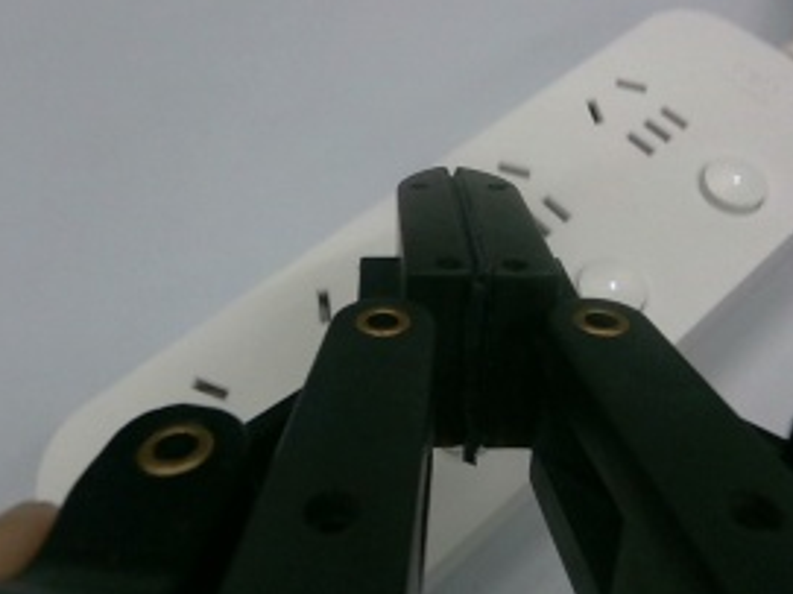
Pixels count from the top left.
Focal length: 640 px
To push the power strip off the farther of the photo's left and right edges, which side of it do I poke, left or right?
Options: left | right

right

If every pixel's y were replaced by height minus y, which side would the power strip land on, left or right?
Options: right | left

right

